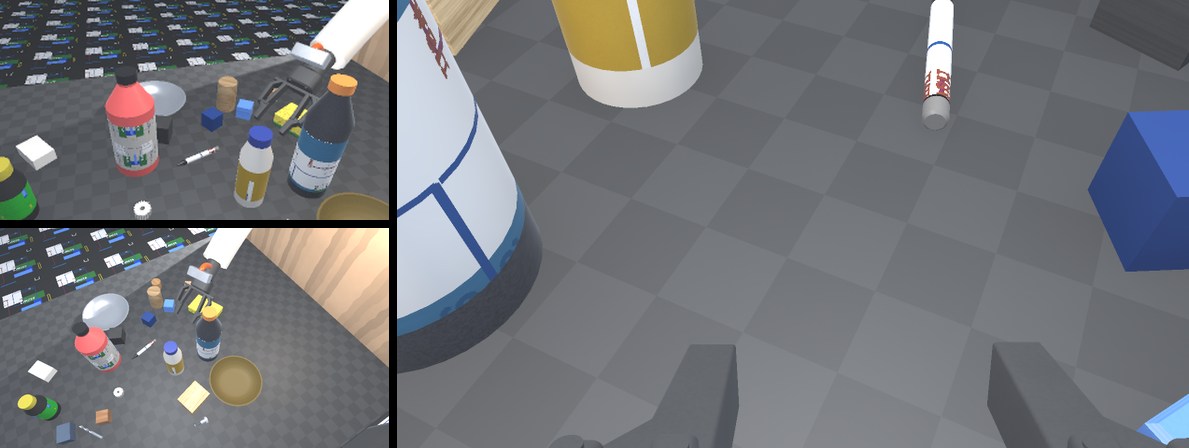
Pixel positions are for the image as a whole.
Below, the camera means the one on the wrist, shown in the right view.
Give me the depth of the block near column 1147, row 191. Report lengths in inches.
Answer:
Approx. 6.2 inches.
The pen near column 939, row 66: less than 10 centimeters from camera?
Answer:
No.
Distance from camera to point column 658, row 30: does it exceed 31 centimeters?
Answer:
No.
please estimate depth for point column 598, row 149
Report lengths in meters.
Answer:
Approx. 0.199 meters.
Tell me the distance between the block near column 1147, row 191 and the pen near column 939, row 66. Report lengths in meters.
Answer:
Approx. 0.080 meters.
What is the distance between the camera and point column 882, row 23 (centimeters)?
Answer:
Approx. 24.3 centimeters.
